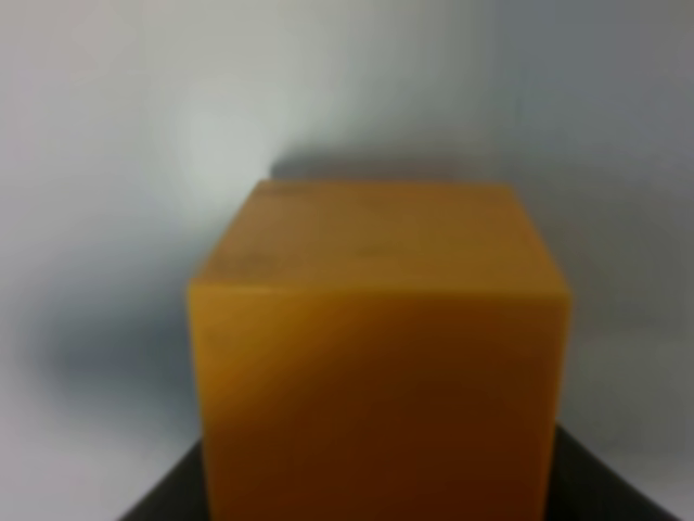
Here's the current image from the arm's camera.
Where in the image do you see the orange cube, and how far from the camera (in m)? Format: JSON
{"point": [378, 359], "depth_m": 0.084}
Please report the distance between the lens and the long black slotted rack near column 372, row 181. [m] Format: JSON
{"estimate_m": null}
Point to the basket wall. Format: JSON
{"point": null}
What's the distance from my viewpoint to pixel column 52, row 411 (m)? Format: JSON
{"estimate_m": 0.133}
